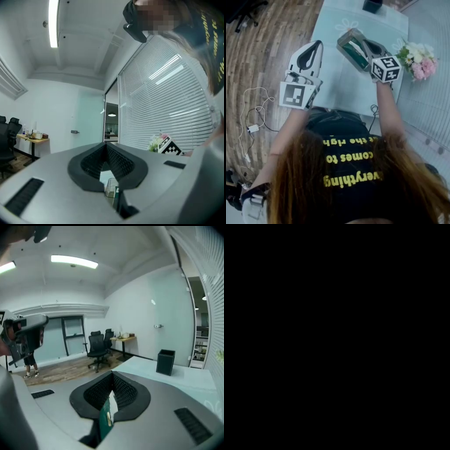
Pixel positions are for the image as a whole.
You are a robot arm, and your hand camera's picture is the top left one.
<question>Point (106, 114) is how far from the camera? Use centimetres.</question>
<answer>Approx. 225.2 cm.</answer>
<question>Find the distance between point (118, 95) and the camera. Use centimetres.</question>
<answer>Approx. 135.2 cm.</answer>
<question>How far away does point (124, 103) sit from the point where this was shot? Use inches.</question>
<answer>Approx. 44.9 in.</answer>
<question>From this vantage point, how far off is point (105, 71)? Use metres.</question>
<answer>Approx. 2.696 m.</answer>
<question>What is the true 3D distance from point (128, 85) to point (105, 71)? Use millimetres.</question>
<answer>Approx. 2128 mm.</answer>
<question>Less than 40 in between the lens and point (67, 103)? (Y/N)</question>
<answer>N.</answer>
